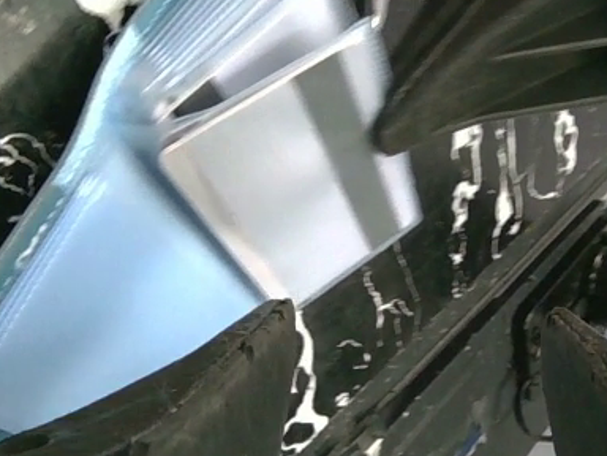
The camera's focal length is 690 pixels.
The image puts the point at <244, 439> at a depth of eleven centimetres.
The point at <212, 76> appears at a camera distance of seventeen centimetres.
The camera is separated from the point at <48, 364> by eighteen centimetres.
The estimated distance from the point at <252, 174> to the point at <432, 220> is thirteen centimetres.
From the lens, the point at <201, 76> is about seventeen centimetres away.
